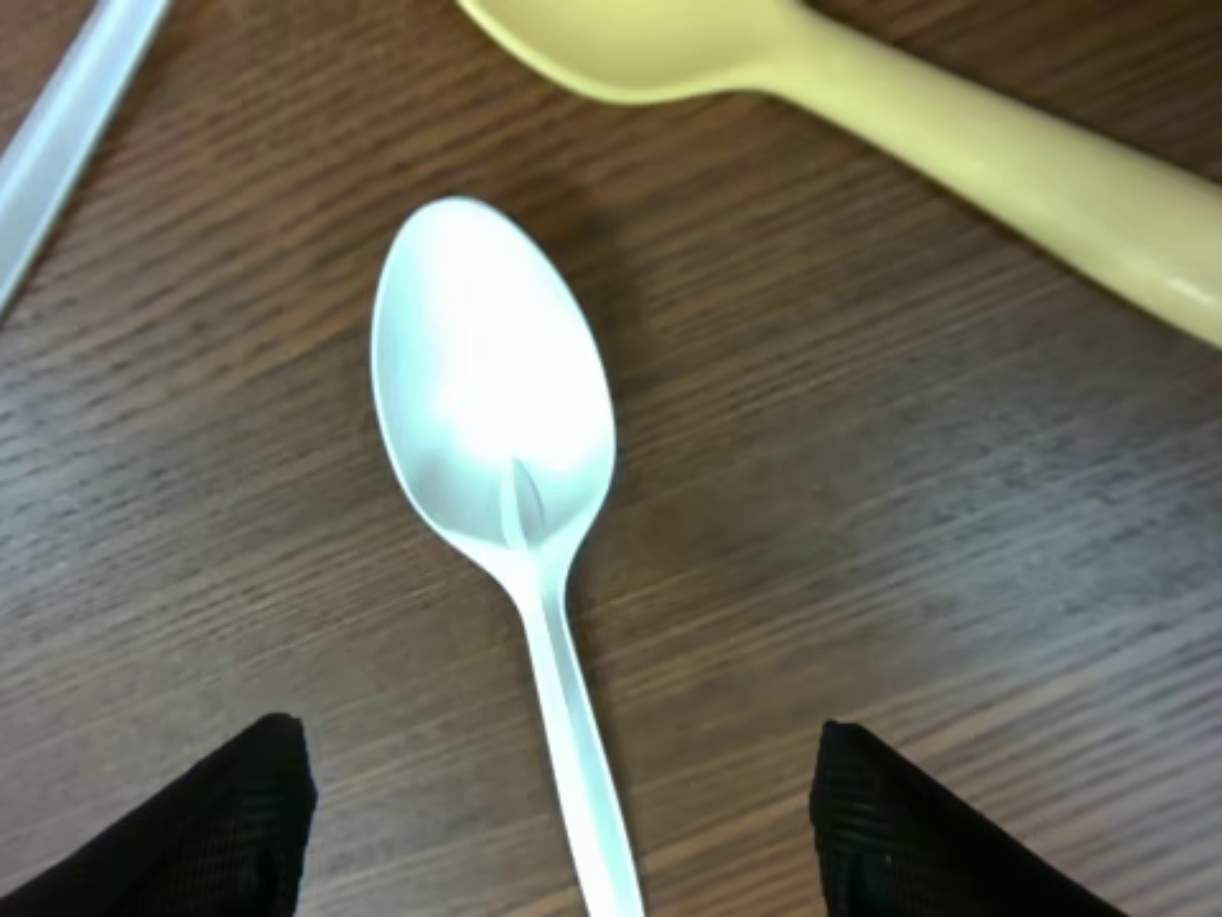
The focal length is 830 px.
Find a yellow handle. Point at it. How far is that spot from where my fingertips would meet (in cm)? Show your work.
Where the fingertips would meet: at (558, 758), depth ≈ 9.5 cm
Yellow handle: at (1192, 250), depth ≈ 14.0 cm
Forward = object depth - fingertip depth = 14.0 - 9.5 = 4.5 cm
Right of the fingertips ≈ 10.9 cm
Down from the fingertips ≈ -7.0 cm
Distance = √(forward² + right² + down²) = √(4.5² + 10.9² + (-7.0)²) = 13.7 cm
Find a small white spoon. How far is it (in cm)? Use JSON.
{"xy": [484, 360], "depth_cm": 13.6}
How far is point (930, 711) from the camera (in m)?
0.163
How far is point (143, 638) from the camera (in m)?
0.152
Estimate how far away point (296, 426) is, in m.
0.144
